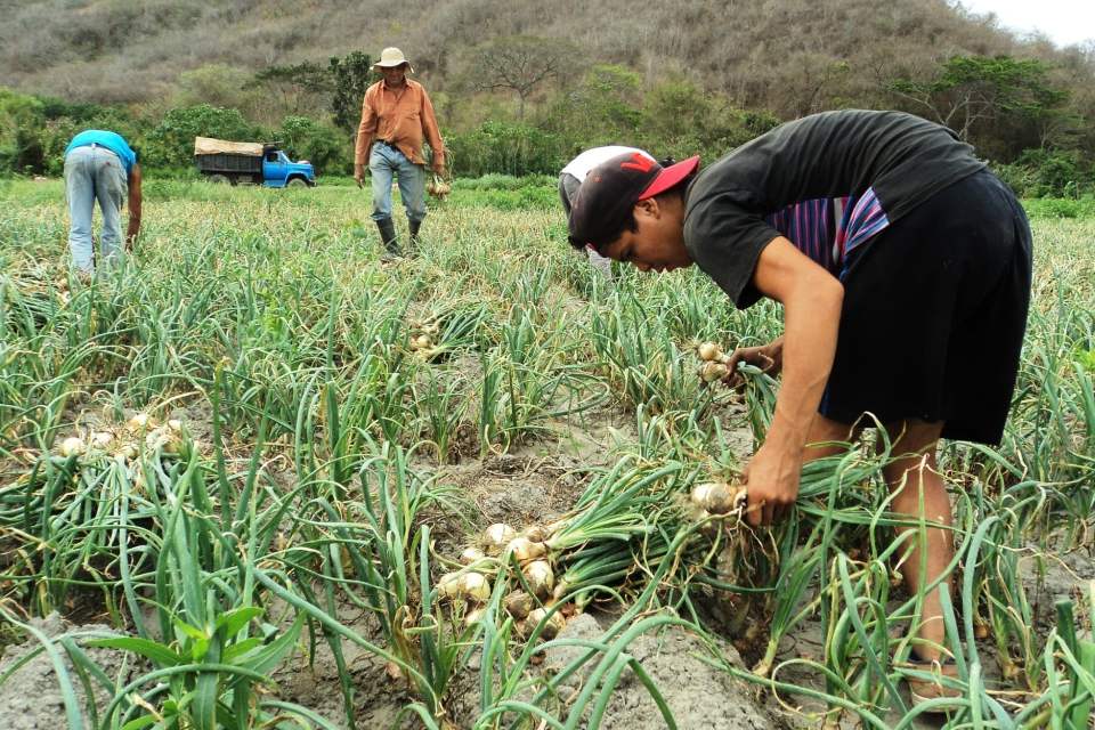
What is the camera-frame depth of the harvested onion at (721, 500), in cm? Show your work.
Edges: (689, 497), (745, 497)
True size parallel to the image plane: about 10.7 cm
Apparent size = 745 - 689 = 56 px
Focal length: about 770 px
Distance from the camera = focal length * true size / apparent size = 770 * 10.7 / 56 = 147.1 cm
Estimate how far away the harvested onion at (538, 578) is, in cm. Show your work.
Edges: (532, 561), (547, 594)
True size parallel to the image plane: about 7.6 cm
Apparent size = sqrt((547 - 532)^2 + (594 - 561)^2) = 36 px
Distance from the camera = focal length * true size / apparent size = 770 * 7.6 / 36 = 162.6 cm
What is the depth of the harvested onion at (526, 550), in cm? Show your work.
Edges: (508, 550), (546, 550)
True size parallel to the image plane: about 8.2 cm
Apparent size = 546 - 508 = 38 px
Distance from the camera = focal length * true size / apparent size = 770 * 8.2 / 38 = 166.2 cm
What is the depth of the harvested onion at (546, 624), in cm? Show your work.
Edges: (526, 623), (566, 623)
True size parallel to the image plane: about 8.1 cm
Apparent size = 566 - 526 = 40 px
Distance from the camera = focal length * true size / apparent size = 770 * 8.1 / 40 = 155.9 cm
